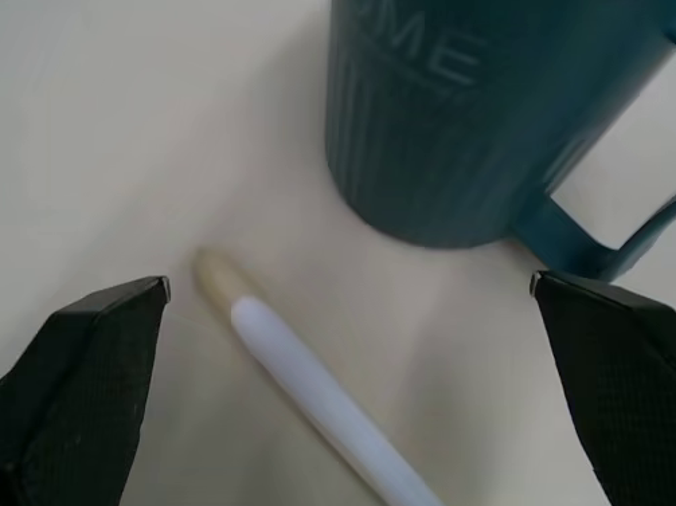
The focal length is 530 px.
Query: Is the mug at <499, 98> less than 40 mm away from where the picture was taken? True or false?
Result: False
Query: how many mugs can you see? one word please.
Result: one
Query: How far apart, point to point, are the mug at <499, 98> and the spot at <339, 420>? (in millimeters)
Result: 84
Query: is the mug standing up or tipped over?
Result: standing upright
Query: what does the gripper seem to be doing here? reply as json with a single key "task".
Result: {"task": "reaching for the white stick-like object with a tan end"}
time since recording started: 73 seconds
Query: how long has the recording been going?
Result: it's been going for 73 seconds.
